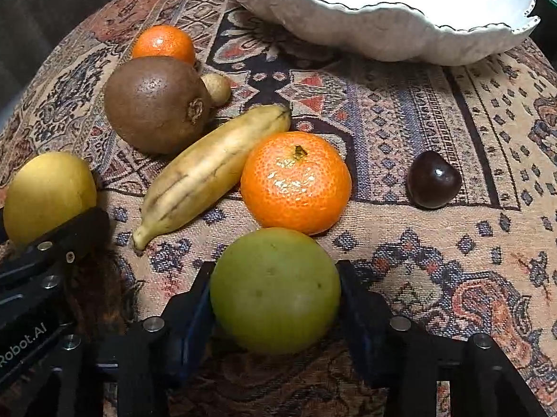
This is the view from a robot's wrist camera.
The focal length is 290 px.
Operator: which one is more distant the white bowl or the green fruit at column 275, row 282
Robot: the white bowl
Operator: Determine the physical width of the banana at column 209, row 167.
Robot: 2.8 cm
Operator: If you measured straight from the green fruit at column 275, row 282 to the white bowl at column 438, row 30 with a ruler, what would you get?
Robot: 14.2 cm
